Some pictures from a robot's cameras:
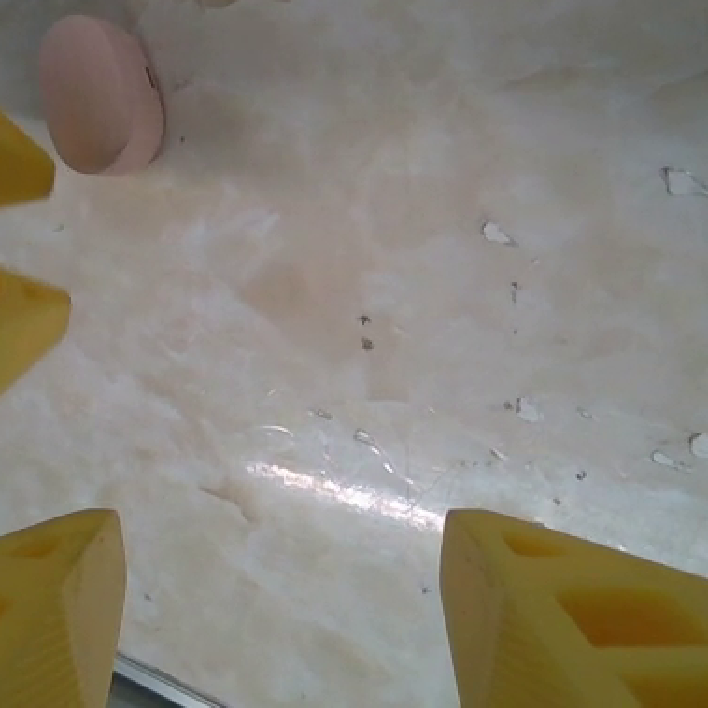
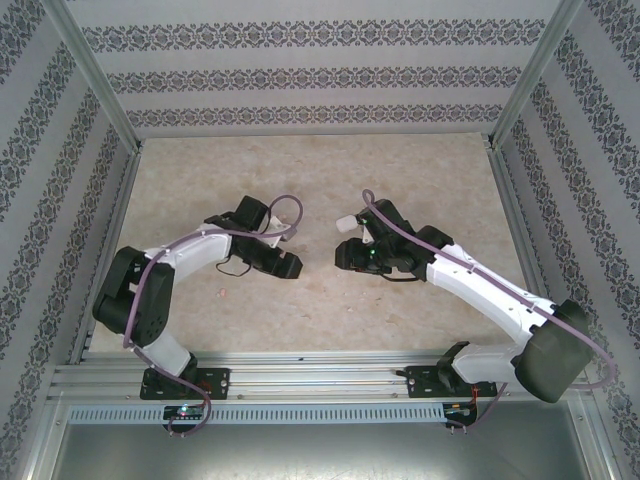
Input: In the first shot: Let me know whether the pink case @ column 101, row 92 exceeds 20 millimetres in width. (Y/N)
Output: Y
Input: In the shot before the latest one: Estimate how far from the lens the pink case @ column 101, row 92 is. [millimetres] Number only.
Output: 268
